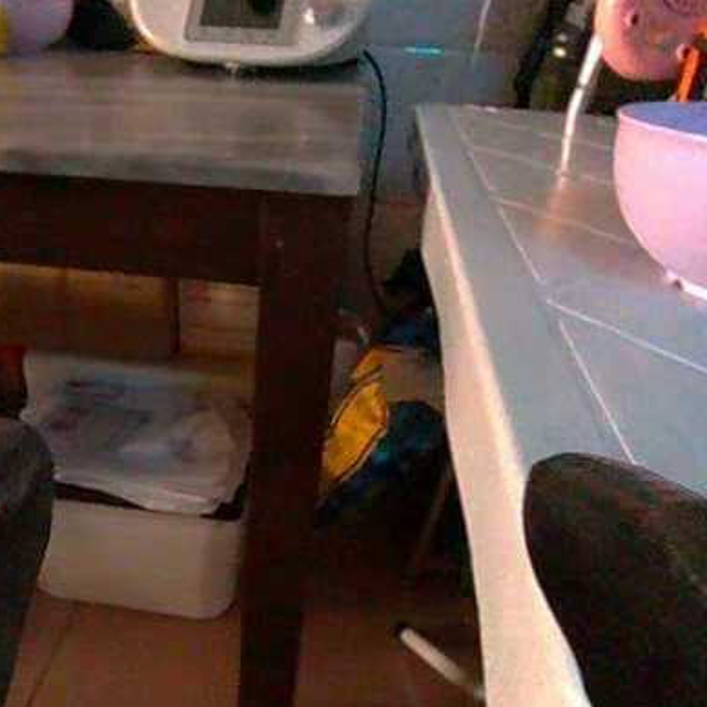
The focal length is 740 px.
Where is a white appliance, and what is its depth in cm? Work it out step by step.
Location: (237, 26)
Edges: (135, 26), (363, 26)
Size in the image = 363 − 135 = 228 px
True size ≈ 24.6 cm
Depth = focal length × true size ÷ size in the image = 740 × 24.6 ÷ 228 = 79.8 cm
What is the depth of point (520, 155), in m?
0.55
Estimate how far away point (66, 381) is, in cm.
111.4
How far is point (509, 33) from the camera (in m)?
0.95
